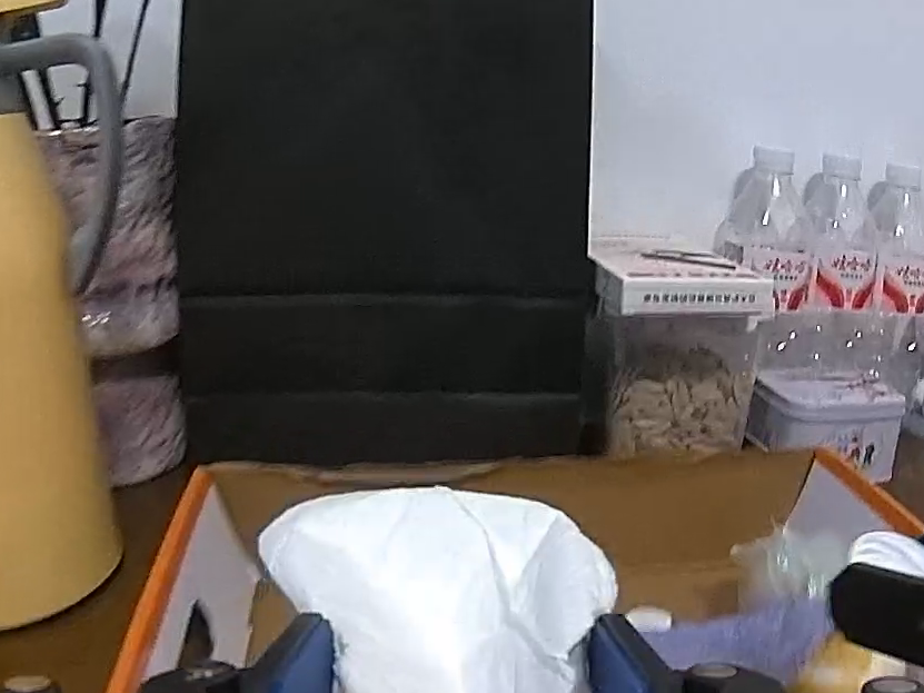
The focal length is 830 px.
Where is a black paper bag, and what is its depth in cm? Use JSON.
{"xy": [389, 215], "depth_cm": 49.0}
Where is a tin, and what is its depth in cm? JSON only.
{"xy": [828, 421], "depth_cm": 53.4}
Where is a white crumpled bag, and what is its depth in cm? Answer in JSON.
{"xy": [462, 615], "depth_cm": 15.0}
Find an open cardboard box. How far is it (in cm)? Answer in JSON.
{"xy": [684, 498], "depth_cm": 43.2}
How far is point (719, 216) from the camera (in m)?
0.620
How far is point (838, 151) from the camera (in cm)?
60.5
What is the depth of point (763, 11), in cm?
55.8
